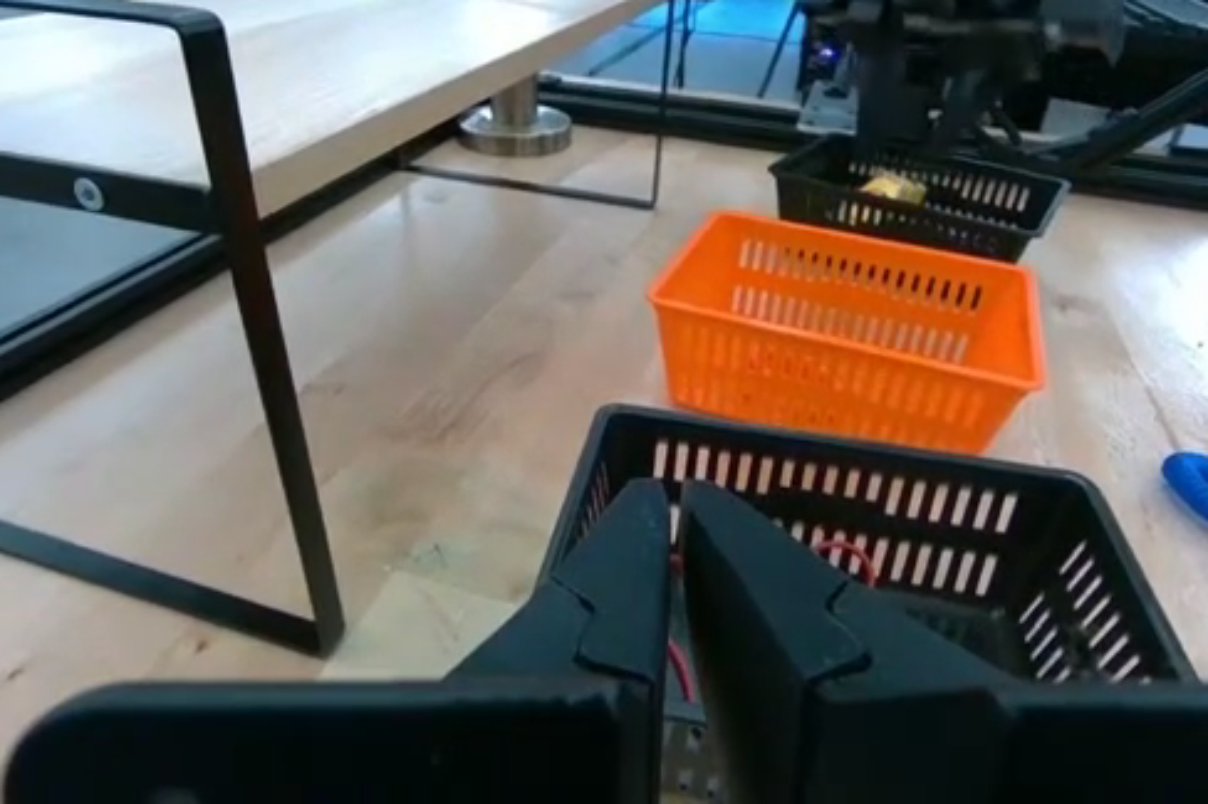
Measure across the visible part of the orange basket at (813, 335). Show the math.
Physical size ≈ 14.9 cm
Edge pixels: (651, 299), (1042, 372)
Size in pixels = sqrt((1042 - 651)^2 + (372 - 299)^2) = 398 px
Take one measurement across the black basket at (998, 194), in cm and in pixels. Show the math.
Physical size ≈ 17.0 cm
Edge pixels: (770, 170), (1047, 221)
Size in pixels = sqrt((1047 - 770)^2 + (221 - 170)^2) = 282 px
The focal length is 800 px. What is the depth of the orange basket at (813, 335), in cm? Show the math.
Depth = focal length * physical size / size in pixels = 800 * 14.9 / 398 = 29.9 cm
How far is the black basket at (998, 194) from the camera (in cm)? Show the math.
Depth = focal length * physical size / size in pixels = 800 * 17.0 / 282 = 48.2 cm
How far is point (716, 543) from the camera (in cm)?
8.5
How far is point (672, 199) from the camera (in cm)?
59.4
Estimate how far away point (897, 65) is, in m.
0.483
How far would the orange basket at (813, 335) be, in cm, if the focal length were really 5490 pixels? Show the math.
Depth = focal length * physical size / size in pixels = 5490 * 14.9 / 398 = 205.5 cm
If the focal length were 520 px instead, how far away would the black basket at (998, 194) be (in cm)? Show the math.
Depth = focal length * physical size / size in pixels = 520 * 17.0 / 282 = 31.3 cm
